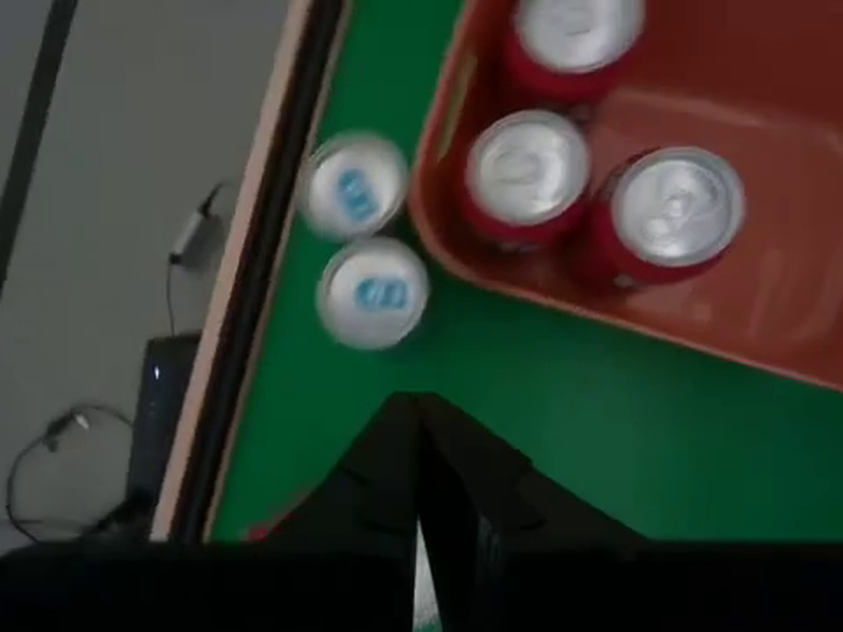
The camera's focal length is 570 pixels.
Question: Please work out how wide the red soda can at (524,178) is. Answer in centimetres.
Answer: 5.5 cm.

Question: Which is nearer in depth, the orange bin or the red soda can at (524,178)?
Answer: The red soda can.

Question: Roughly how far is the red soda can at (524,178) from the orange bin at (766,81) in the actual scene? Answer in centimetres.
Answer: 19.2 cm.

